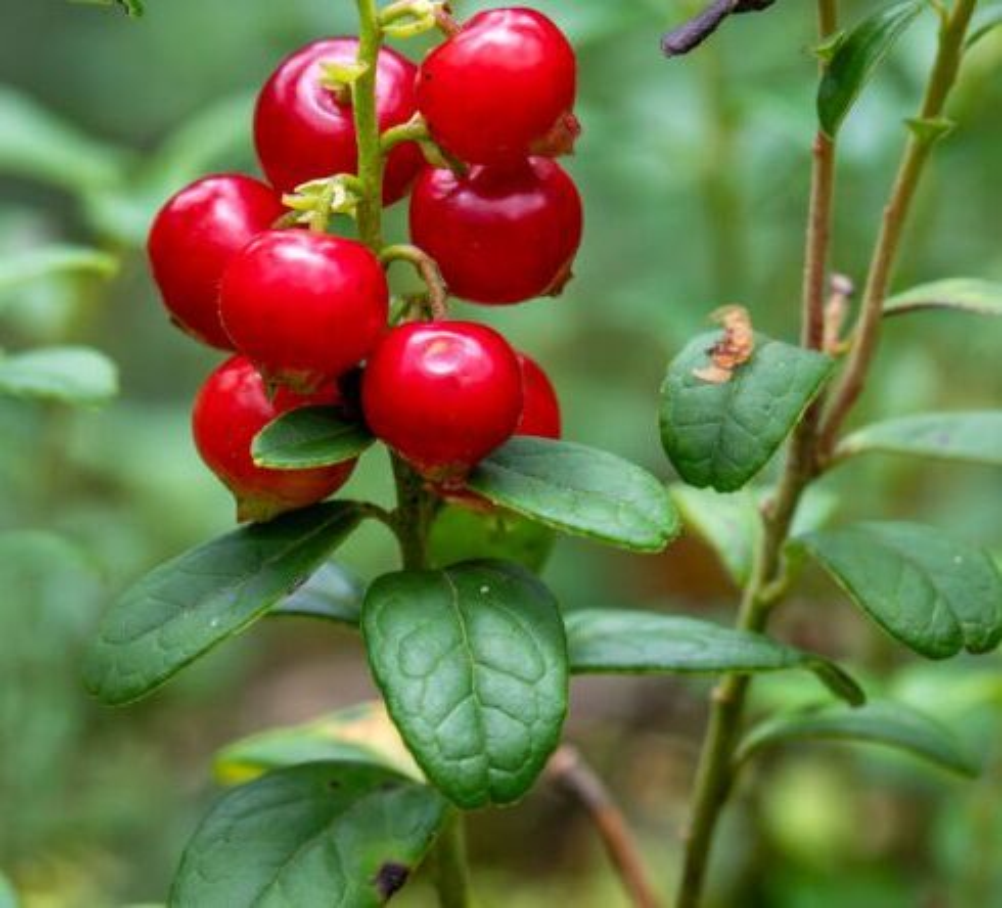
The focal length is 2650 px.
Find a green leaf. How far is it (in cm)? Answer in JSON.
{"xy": [686, 649], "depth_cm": 14.1}
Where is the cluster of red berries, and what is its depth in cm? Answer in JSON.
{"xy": [342, 283], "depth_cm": 12.5}
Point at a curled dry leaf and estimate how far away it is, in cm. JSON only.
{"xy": [729, 346], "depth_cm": 13.9}
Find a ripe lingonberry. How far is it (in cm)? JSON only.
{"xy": [207, 246], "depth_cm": 13.2}
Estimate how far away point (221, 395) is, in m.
0.134
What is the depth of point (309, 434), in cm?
12.9
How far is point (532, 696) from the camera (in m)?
0.127
